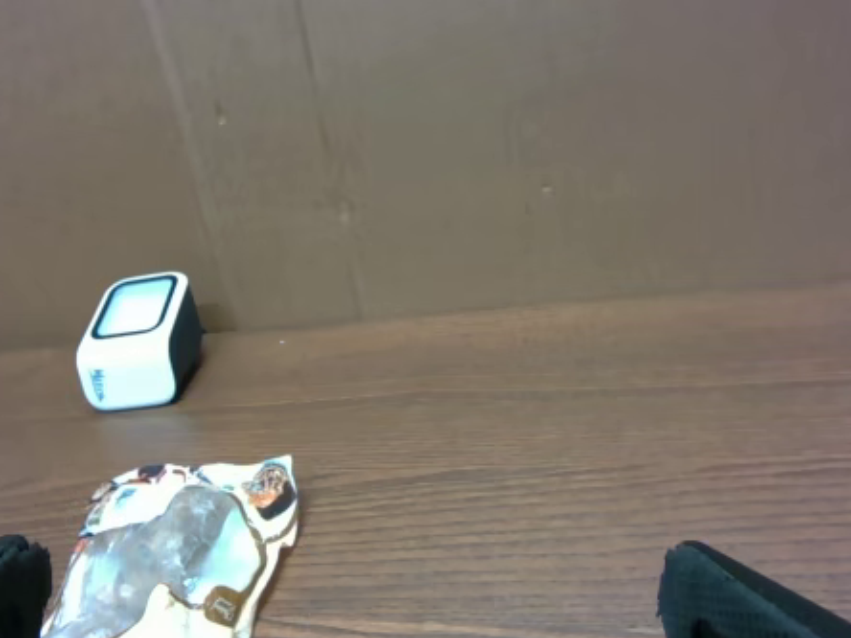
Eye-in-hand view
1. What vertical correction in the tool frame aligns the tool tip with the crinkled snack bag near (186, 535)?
It's 17.4 cm down in the gripper's frame.
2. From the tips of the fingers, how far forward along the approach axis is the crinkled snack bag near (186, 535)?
20.1 cm.
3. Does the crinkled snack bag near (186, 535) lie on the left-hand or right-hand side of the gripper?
Left, that's it.
